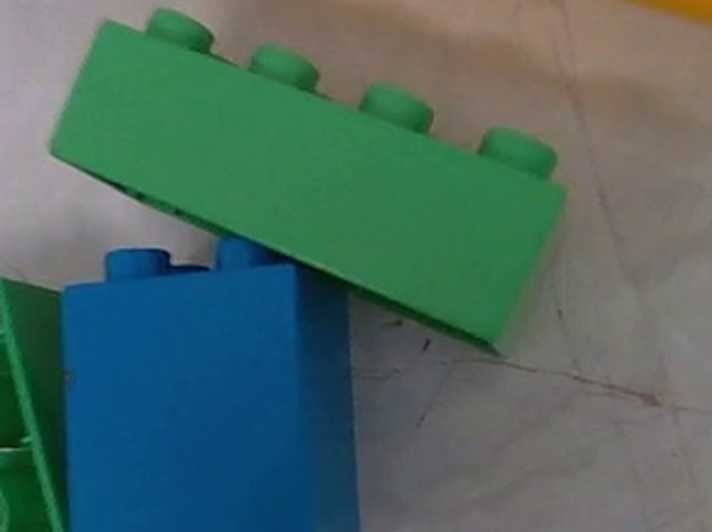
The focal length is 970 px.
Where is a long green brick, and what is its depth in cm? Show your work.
Position in the image: (306, 195)
Opposite edges: (85, 61), (540, 256)
Size in pixels = √((540 - 85)² + (256 - 61)²) = 495 px
True size ≈ 6.3 cm
Depth = focal length · true size / size in pixels = 970 · 6.3 / 495 = 12.3 cm
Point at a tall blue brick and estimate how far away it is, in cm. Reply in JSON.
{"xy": [210, 424], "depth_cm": 12.0}
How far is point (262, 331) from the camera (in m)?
0.118
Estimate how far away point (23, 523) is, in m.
0.143
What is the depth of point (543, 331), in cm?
13.7
